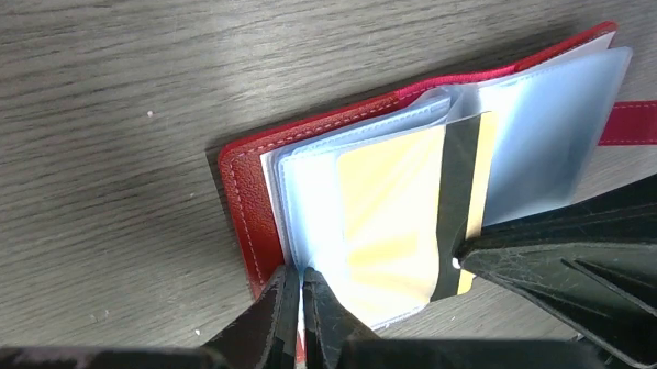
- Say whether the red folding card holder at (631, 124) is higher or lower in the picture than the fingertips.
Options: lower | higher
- higher
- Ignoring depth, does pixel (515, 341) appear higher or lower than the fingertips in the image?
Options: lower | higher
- lower
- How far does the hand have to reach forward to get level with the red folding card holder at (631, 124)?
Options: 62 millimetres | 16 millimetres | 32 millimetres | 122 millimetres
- 62 millimetres
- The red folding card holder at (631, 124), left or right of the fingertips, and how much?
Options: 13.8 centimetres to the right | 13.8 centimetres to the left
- 13.8 centimetres to the right
